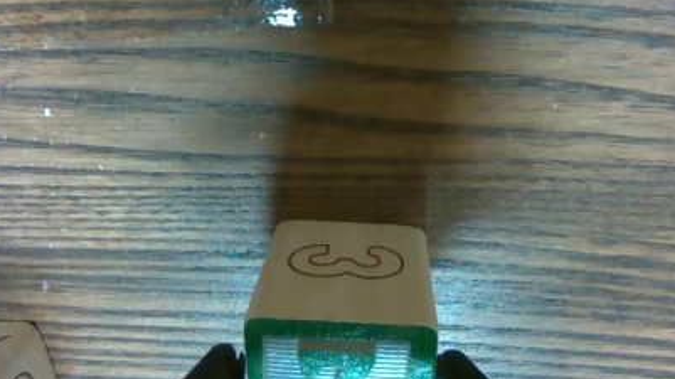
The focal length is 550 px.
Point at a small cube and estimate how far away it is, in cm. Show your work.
Position in the image: (340, 322)
Edge pixels: (246, 336), (436, 346)
Size in pixels = sqrt((436 - 246)^2 + (346 - 336)^2) = 190 px
Actual size ≈ 2.9 cm
Depth = focal length * actual size / size in pixels = 550 * 2.9 / 190 = 8.4 cm
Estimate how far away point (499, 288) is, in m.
0.113
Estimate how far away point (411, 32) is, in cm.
9.3
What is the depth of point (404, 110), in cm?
9.9
